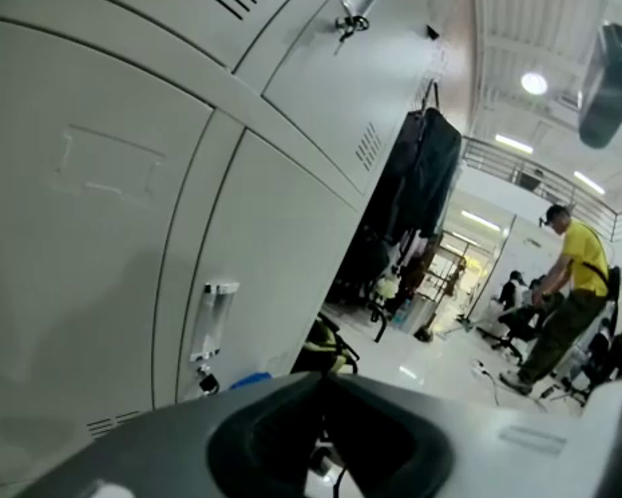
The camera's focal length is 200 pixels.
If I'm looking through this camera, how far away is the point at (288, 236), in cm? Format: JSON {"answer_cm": 25.6}
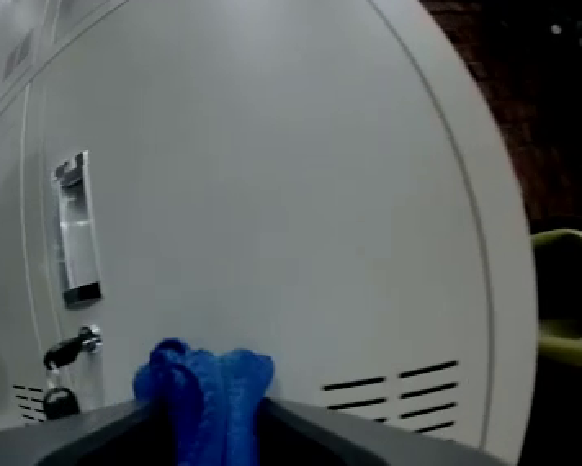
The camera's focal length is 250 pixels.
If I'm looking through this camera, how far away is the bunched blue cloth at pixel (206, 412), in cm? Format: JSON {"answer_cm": 6.5}
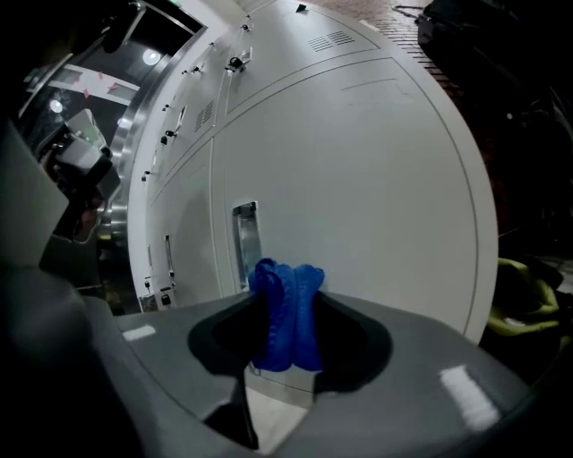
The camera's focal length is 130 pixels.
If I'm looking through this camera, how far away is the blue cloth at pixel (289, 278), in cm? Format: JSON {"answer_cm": 8.8}
